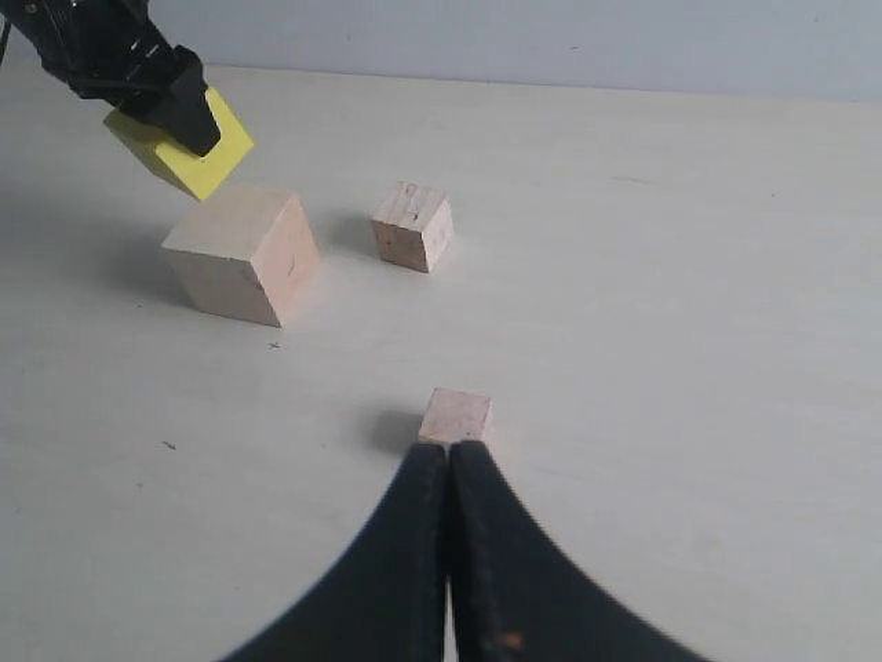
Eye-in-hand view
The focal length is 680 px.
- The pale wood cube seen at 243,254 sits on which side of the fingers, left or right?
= left
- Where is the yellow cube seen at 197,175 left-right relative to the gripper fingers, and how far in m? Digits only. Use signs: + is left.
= 0.158
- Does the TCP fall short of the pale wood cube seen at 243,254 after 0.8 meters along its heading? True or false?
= False
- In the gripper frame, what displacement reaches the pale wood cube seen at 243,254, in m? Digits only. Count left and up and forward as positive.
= 0.141, -0.066, 0.381
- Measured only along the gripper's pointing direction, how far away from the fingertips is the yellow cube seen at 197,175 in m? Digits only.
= 0.357
